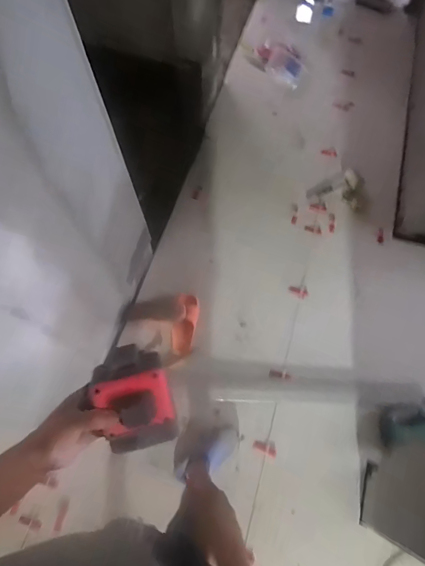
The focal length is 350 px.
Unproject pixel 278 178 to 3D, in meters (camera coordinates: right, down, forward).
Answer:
(0.325, -0.516, 1.738)

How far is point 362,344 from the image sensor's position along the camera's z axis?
5.632 ft

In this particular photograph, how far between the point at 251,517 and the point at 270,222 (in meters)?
1.179

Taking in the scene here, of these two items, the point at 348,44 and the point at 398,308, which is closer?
the point at 398,308

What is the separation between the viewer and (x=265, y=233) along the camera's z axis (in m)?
1.611

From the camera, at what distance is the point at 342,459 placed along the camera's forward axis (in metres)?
1.304

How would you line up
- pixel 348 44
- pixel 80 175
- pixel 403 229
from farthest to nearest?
pixel 348 44 > pixel 403 229 > pixel 80 175

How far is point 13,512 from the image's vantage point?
4.177ft

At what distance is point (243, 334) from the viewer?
1.532 metres

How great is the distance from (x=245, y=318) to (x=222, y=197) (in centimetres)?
57.3

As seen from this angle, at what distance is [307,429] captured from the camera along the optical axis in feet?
4.418

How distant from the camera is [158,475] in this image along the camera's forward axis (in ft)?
4.335

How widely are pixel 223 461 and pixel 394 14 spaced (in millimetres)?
2591

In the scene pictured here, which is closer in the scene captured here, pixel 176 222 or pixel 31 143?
pixel 31 143

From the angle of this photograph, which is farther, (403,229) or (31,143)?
(403,229)

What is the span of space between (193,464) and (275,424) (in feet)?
1.123

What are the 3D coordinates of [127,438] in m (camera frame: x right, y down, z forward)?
(-0.119, 0.219, 0.495)

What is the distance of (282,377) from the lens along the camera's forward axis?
143.3 centimetres

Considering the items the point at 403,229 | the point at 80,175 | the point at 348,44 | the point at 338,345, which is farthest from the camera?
the point at 348,44

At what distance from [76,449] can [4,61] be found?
25.38 inches

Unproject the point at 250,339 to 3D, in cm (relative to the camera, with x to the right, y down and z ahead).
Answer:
(16.2, 24.3, 152.5)

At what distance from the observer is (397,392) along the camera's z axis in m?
1.360

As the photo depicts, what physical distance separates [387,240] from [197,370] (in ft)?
3.556
